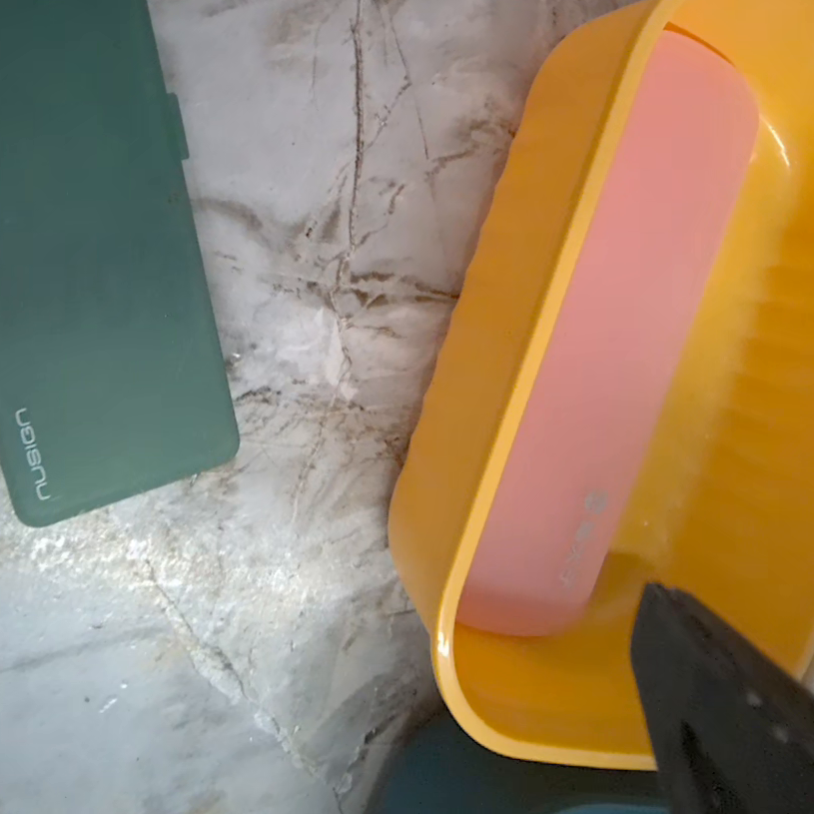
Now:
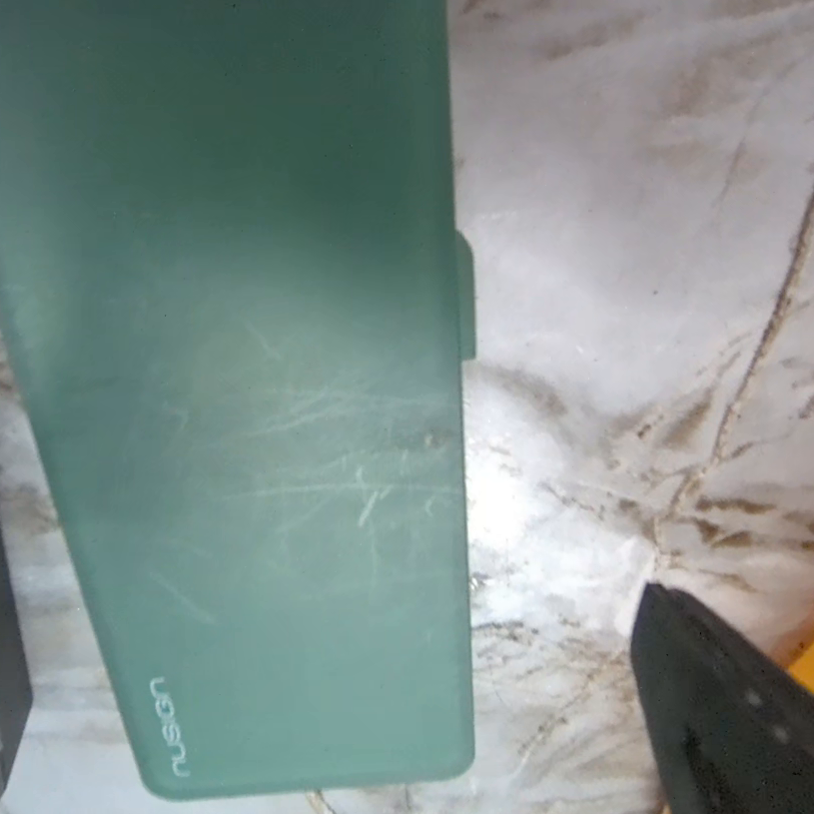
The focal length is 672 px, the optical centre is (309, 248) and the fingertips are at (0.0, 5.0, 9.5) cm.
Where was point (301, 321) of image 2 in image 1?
[88, 145]
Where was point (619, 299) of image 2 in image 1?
[275, 149]
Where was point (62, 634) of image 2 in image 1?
out of view
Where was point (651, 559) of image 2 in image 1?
[335, 323]
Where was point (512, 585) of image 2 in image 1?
[256, 358]
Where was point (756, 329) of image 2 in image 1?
[351, 161]
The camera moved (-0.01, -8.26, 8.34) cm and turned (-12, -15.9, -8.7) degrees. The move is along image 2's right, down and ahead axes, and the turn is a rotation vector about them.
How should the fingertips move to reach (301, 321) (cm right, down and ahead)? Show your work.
Same point in image 1: (88, 145)
Lens distortion: small
With the camera's turn undone = (88, 145) rotated by (12, 15.9, 8.7) degrees = (304, -17)
Parallax in y = -17 − 321 = -338 px
Pixels from centre = -17 − 248 = -265 px
Depth = (focal length × move down − pixels from centre × move ahead) ÷ parallax = (672 × (-8.26) − (-265) × 8.34) ÷ (-338) = (-5550.72 − (-2210.1)) ÷ (-338) = -3340.62 ÷ (-338) = 9.9 cm
Right of the camera = (x − centre x) × depth ÷ focal length = (301 − 309) × 9.9 ÷ 672 = -0.1 cm
Down from the camera = (y − centre y) × depth ÷ focal length = (321 − 248) × 9.9 ÷ 672 = 1.1 cm
From the fingertips = (right, down, depth) − fingertips = (-0.1, 1.1, 9.9) − (0.0, 5.0, 9.5) = (-0.1, -3.9, 0.4) cm
Between the fingers? no
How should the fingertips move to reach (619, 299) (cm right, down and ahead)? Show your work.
Same point in image 1: (275, 149)
Lens distortion: small
With the camera's turn undone = (275, 149) rotated by (12, 15.9, 8.7) degrees = (496, 3)
Parallax in y = 3 − 299 = -296 px
Pixels from centre = 3 − 248 = -245 px
Depth = (focal length × move down − pixels from centre × move ahead) ÷ parallax = (672 × (-8.26) − (-245) × 8.34) ÷ (-296) = (-5550.72 − (-2043.3)) ÷ (-296) = -3507.42 ÷ (-296) = 11.8 cm
Right of the camera = (x − centre x) × depth ÷ focal length = (619 − 309) × 11.8 ÷ 672 = 5.4 cm
Down from the camera = (y − centre y) × depth ÷ focal length = (299 − 248) × 11.8 ÷ 672 = 0.9 cm
From the fingertips = (right, down, depth) − fingertips = (5.4, 0.9, 11.8) − (0.0, 5.0, 9.5) = (5.4, -4.1, 2.3) cm
Between the fingers? no
